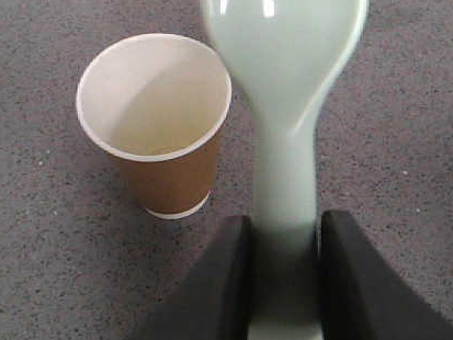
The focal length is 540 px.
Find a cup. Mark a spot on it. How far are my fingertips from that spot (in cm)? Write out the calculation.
Where the fingertips would meet: at (285, 247), depth ≈ 12.0 cm
Cup: at (155, 93), depth ≈ 36.5 cm
Forward = object depth - fingertip depth = 36.5 - 12.0 = 24.5 cm
Right of the fingertips ≈ -8.7 cm
Down from the fingertips ≈ -4.2 cm
Straight-line distance = √(forward² + right² + down²) = √(24.5² + (-8.7)² + (-4.2)²) = 26.3 cm
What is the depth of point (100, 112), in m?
0.328
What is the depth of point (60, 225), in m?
0.392
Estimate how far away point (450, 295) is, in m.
0.393
